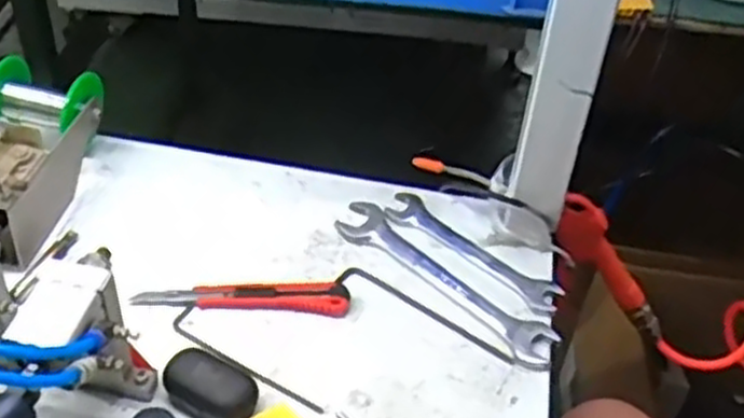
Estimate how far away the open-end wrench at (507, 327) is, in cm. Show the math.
Edge pixels: (338, 220), (549, 367)
True span across the view ≈ 19.5 cm
Apparent span = √((549 - 338)² + (367 - 220)²) = 257 px
Focal length ≈ 840 px
Distance from the camera = focal length × true span / apparent span = 840 × 19.5 / 257 = 63.7 cm
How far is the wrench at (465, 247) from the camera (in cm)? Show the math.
Edge pixels: (395, 199), (554, 302)
True span across the view ≈ 14.8 cm
Apparent span = √((554 - 395)² + (302 - 199)²) = 189 px
Distance from the camera = focal length × true span / apparent span = 840 × 14.8 / 189 = 65.8 cm
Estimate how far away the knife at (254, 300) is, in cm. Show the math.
Edge pixels: (129, 300), (351, 298)
True span across the view ≈ 16.3 cm
Apparent span = √((351 - 129)² + (300 - 298)²) = 222 px
Distance from the camera = focal length × true span / apparent span = 840 × 16.3 / 222 = 61.7 cm
